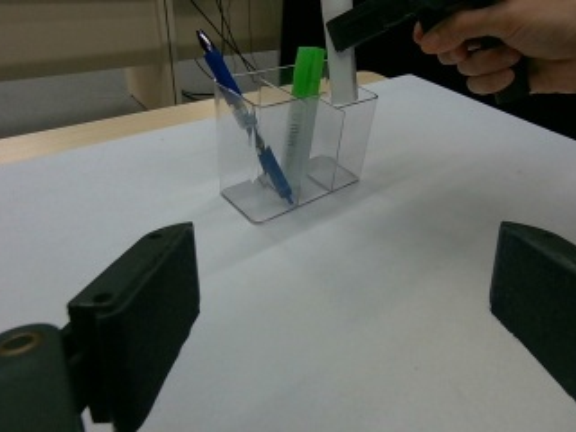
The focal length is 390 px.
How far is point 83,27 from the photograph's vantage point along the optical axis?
1449 millimetres

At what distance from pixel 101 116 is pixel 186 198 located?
191.4 centimetres

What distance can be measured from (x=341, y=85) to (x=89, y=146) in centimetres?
26.0

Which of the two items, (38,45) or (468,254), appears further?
(38,45)

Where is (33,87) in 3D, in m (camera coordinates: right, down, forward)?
(-1.382, -0.702, 2.217)

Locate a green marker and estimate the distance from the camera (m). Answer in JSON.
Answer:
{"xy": [301, 99], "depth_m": 0.274}

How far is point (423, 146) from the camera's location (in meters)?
0.451

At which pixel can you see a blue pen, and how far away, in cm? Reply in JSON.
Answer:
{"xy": [243, 121], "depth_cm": 27.8}

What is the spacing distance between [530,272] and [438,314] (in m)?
0.193

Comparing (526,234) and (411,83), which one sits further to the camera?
(411,83)

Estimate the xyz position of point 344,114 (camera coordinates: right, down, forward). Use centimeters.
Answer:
(4.6, -8.1, 30.9)

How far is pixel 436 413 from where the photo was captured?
0.670ft

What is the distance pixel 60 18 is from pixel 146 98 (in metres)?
0.625

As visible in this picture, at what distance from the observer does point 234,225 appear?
320 mm

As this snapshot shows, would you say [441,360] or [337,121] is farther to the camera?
[337,121]

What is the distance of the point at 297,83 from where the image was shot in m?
0.326

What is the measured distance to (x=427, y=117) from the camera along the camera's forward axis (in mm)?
522

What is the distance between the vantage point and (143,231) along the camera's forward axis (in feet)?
1.011

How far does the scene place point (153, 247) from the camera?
3.40 inches
